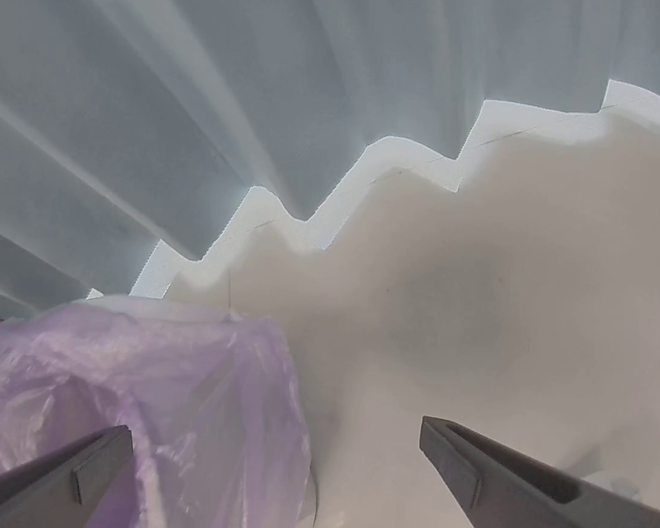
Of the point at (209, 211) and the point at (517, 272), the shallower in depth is the point at (517, 272).
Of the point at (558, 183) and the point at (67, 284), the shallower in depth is the point at (558, 183).
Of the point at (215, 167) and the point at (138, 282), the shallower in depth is the point at (215, 167).
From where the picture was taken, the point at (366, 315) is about 37.0 centimetres away.
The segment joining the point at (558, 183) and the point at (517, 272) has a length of 14.6 centimetres.
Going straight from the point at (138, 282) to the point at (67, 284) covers 16.7 centimetres.
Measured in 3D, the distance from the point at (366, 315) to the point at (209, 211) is 26.7 centimetres.
